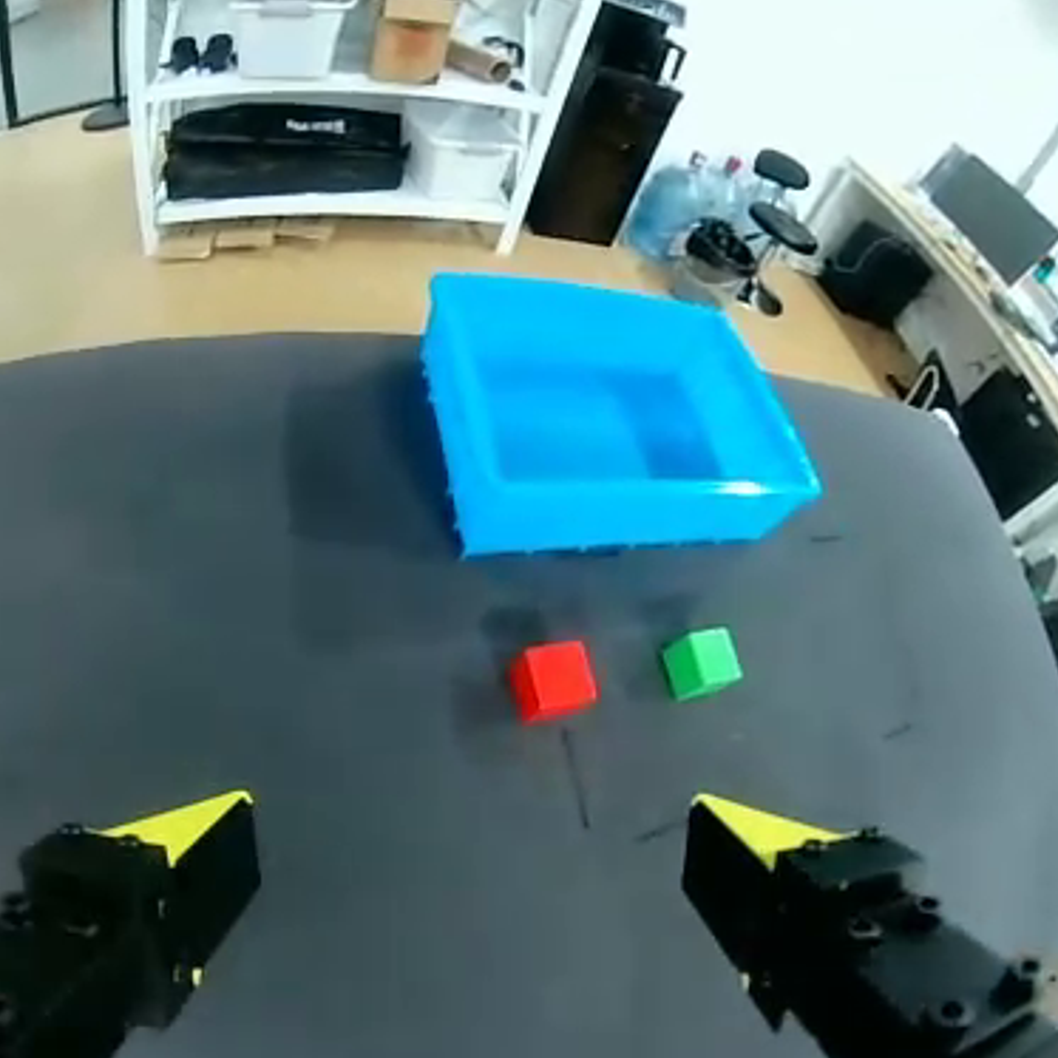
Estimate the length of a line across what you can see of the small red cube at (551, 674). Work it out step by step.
Physical size ≈ 3.3 cm
Edges: (544, 644), (561, 713)
Size in the image = sqrt((561 - 544)^2 + (713 - 644)^2) = 71 px
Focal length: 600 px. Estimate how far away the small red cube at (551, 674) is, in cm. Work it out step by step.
Distance from the camera = focal length * physical size / size in the image = 600 * 3.3 / 71 = 27.9 cm
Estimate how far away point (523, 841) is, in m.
0.264
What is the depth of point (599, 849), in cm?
27.0
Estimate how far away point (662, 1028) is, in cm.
23.2
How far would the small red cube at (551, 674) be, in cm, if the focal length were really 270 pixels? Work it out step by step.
Distance from the camera = focal length * physical size / size in the image = 270 * 3.3 / 71 = 12.5 cm
